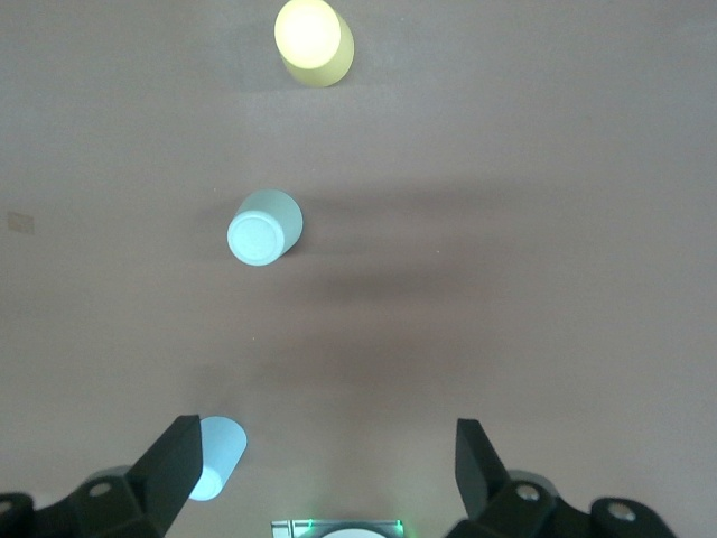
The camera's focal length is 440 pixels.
- Euclidean distance the surface at <382, 503> to the surface at <254, 350>: 30.5 cm
- Euclidean distance the surface at <278, 322> to the surface at <38, 511>: 44.0 cm
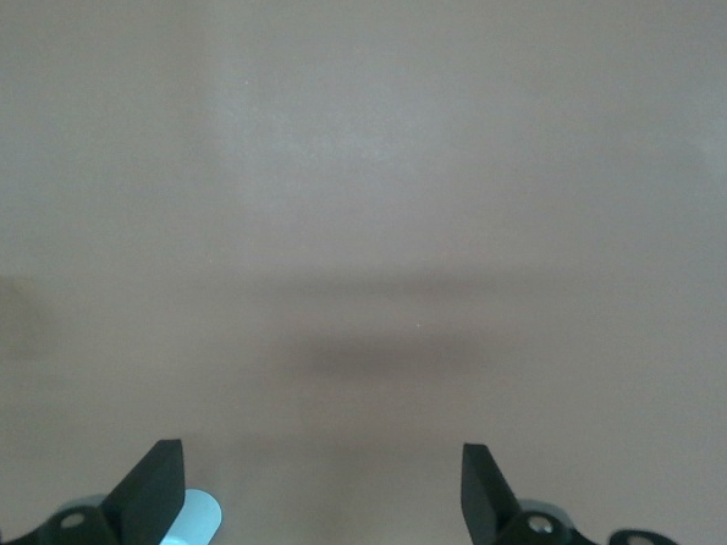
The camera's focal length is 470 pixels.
- Euclidean distance the surface at <100, 332> to the surface at <177, 340>: 9.8 cm
- Euclidean distance the surface at <137, 188> to the surface at <209, 104>: 13.2 cm
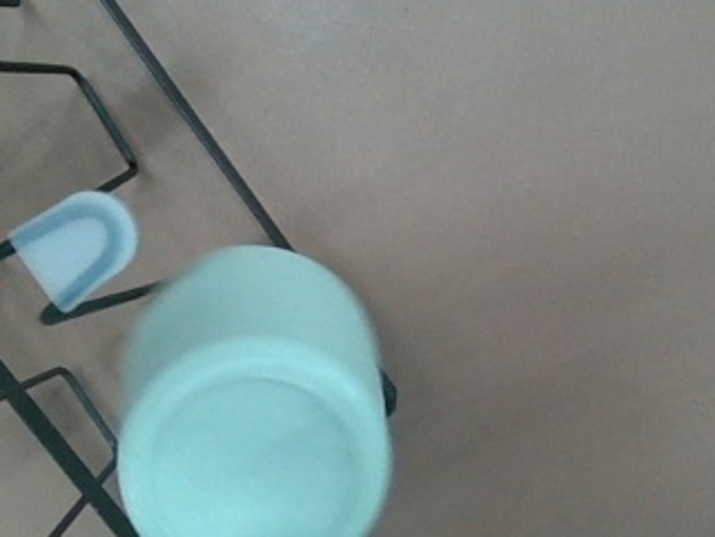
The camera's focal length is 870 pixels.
- Euclidean distance the surface at <161, 373> to the surface at <16, 477>: 19.9 cm
- Euclidean distance the surface at <72, 50> to the surface at <63, 509>: 18.9 cm
